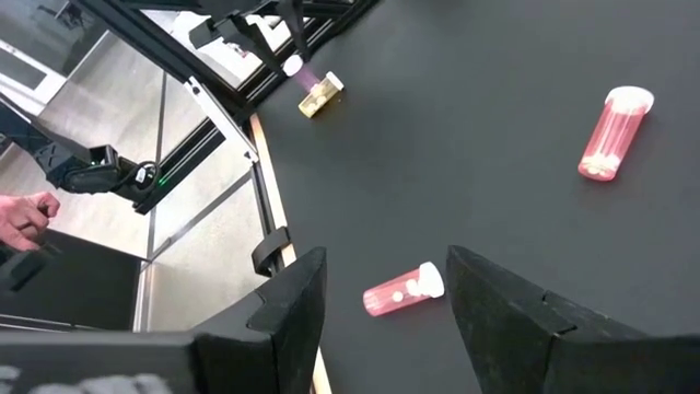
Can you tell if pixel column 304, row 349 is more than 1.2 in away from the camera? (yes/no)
yes
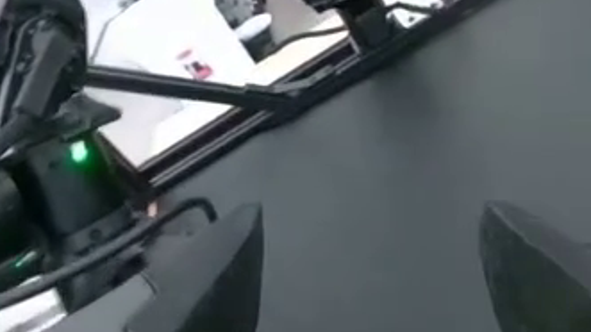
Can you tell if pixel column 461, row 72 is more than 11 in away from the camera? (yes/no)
yes
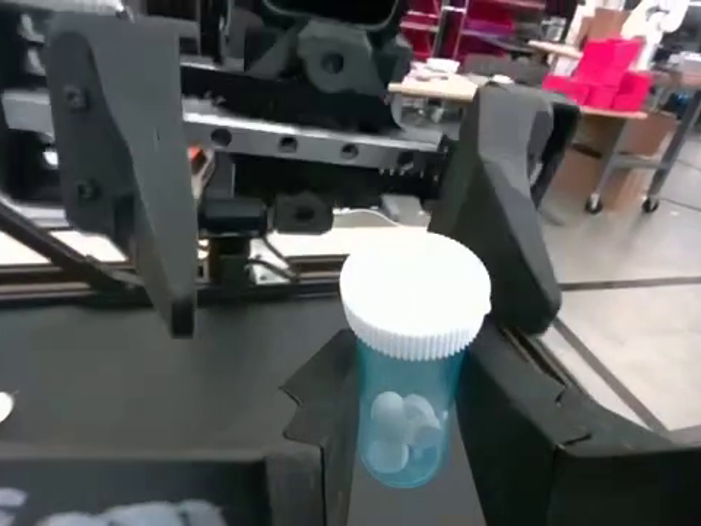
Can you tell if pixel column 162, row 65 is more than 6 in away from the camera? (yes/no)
no
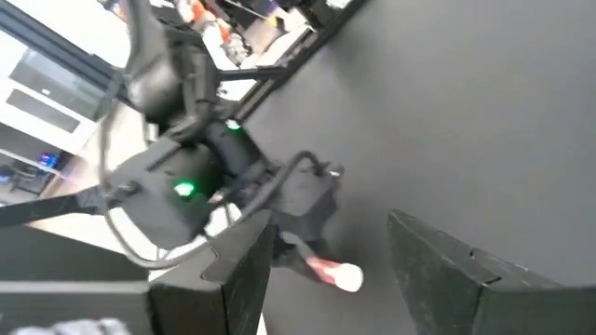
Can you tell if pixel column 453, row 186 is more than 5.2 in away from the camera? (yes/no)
yes
